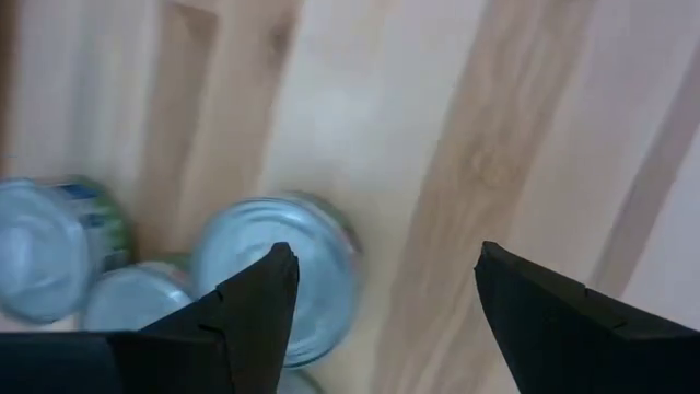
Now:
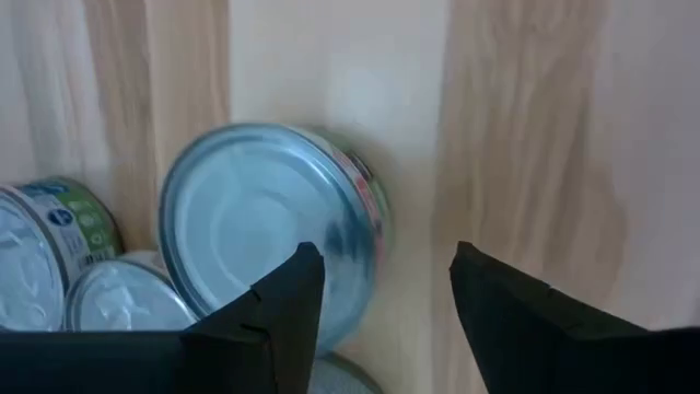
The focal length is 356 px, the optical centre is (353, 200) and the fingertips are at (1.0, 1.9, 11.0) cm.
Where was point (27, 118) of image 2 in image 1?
[71, 124]
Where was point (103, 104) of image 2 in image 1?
[148, 133]
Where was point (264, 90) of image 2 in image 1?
[293, 163]
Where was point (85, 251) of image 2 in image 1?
[107, 252]
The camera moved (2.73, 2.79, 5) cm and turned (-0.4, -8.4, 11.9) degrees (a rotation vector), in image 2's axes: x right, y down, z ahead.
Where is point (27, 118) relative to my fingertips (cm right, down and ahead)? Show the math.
In image 1: (71, 124)
Lens distortion: small
With the camera's turn undone = (71, 124) rotated by (0.4, 8.4, -11.9) degrees = (139, 178)
Disparity in x = 139 - 27 = 112 px
Pixels from centre = 139 - 353 = -214 px
Depth = (focal length × move right - pixels from centre × move ahead) / disparity = (356 × 2.73 - (-214) × 5) / 112 = (971.88 - (-1070)) / 112 = 2041.88 / 112 = 18.2 cm
Right of the camera ≈ -16.9 cm
Down from the camera ≈ -4.3 cm
From the fingertips = (right, down, depth) - fingertips = (-16.9, -4.3, 18.2) - (1.0, 1.9, 11.0) = (-17.9, -6.2, 7.2) cm
Between the fingers? no
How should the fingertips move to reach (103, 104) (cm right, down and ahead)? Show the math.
In image 1: (148, 133)
Lens distortion: small
With the camera's turn undone = (148, 133) rotated by (0.4, 8.4, -11.9) degrees = (203, 171)
Disparity in x = 203 - 103 = 100 px
Pixels from centre = 203 - 353 = -150 px
Depth = (focal length × move right - pixels from centre × move ahead) / disparity = (356 × 2.73 - (-150) × 5) / 100 = (971.88 - (-750)) / 100 = 1721.88 / 100 = 17.2 cm
Right of the camera = (x - centre x) × depth / focal length = (103 - 353) × 17.2 / 356 = -12.1 cm
Down from the camera = (y - centre y) × depth / focal length = (104 - 200) × 17.2 / 356 = -4.6 cm
From the fingertips = (right, down, depth) - fingertips = (-12.1, -4.6, 17.2) - (1.0, 1.9, 11.0) = (-13.1, -6.5, 6.2) cm
Between the fingers? no
